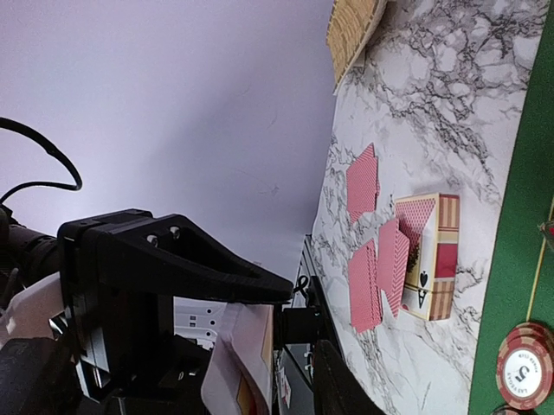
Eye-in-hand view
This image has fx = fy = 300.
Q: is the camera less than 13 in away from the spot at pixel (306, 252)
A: No
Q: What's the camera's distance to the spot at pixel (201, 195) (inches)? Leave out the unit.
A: 23.1
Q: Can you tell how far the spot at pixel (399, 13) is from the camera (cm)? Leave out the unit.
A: 25.6
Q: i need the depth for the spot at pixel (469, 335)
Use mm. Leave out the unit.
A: 154
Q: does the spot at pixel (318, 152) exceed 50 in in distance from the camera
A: No
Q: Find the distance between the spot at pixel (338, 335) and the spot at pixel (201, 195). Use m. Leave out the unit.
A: 0.368
